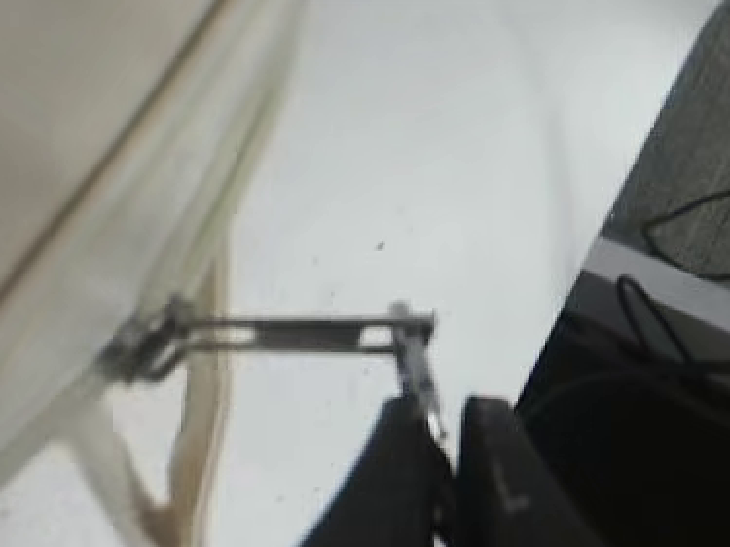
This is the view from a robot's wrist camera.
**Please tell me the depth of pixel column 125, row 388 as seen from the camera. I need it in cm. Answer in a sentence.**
The z-distance from the camera to pixel column 125, row 388 is 24.1 cm.

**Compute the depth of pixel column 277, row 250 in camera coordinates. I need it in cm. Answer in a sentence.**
Pixel column 277, row 250 appears at a camera distance of 25.1 cm.

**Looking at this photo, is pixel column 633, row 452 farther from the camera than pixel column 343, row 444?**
Yes.

